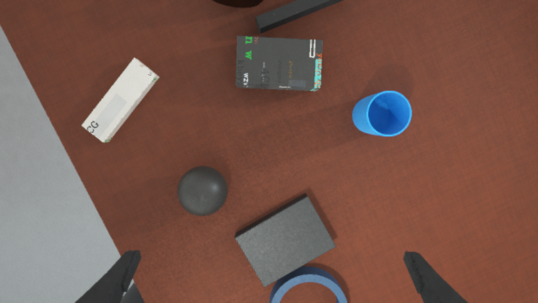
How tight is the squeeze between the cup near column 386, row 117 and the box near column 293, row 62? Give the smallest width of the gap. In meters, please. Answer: 0.050 m
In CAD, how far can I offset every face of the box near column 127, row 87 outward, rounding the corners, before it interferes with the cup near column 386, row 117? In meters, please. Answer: 0.234 m
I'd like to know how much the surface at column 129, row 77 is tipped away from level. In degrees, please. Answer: 0 deg
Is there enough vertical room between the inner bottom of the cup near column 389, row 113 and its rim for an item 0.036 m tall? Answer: yes
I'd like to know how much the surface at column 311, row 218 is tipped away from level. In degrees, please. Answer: 0 deg
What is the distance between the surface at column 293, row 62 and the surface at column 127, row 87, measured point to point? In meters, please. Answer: 0.191 m
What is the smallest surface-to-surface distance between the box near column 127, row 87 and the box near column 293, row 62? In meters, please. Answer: 0.092 m
